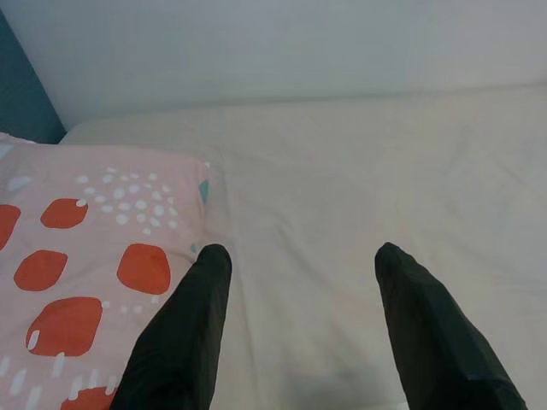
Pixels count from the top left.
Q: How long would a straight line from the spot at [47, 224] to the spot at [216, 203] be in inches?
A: 10.3 in.
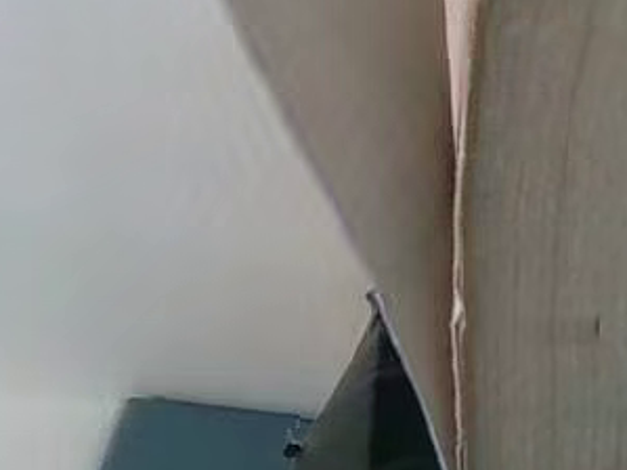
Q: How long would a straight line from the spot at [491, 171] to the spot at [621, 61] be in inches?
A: 0.5 in.
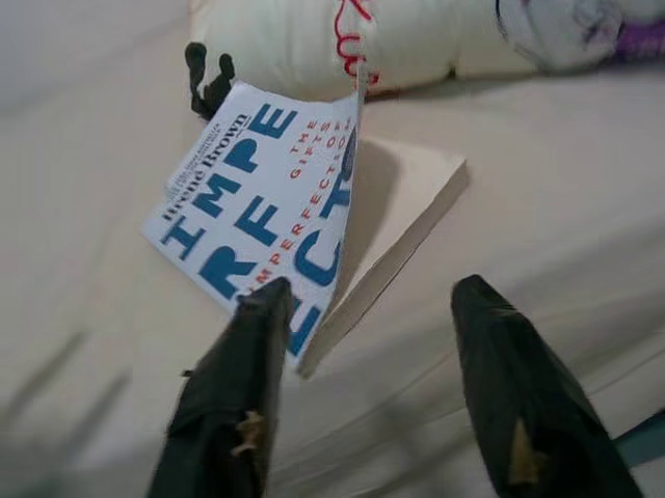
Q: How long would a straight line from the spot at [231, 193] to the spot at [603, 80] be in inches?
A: 9.6 in.
